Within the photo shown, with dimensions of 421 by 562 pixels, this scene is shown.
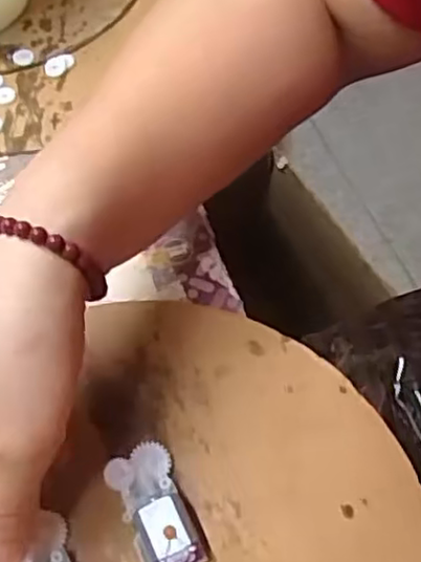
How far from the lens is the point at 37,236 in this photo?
0.231 metres

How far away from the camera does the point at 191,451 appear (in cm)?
29.9

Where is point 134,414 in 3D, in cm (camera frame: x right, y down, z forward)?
(-3.4, 5.8, 30.5)

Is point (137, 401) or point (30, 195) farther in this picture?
point (137, 401)

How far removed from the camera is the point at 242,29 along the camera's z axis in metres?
0.277

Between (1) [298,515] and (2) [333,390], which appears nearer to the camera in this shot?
(1) [298,515]

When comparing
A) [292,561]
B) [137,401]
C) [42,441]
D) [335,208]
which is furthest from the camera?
[335,208]

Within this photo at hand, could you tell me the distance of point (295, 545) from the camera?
0.277 metres

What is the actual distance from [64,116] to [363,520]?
0.886ft

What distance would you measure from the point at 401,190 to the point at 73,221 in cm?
115.1

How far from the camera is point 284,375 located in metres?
0.320

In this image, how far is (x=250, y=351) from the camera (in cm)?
32.5

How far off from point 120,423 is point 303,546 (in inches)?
3.48

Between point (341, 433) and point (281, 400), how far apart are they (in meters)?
0.029

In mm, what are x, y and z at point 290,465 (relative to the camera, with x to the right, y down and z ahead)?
(33, 76, 297)

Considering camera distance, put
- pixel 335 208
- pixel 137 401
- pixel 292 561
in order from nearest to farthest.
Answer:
pixel 292 561 → pixel 137 401 → pixel 335 208

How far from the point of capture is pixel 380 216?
1321 mm

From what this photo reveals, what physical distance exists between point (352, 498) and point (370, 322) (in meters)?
0.174

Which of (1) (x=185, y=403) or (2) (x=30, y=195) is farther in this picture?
(1) (x=185, y=403)

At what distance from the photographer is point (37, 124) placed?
402 millimetres

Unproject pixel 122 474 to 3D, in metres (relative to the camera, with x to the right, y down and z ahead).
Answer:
(-0.036, 0.078, 0.284)

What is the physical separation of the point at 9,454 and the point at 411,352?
0.269m

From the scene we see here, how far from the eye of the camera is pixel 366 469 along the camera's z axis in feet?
0.977
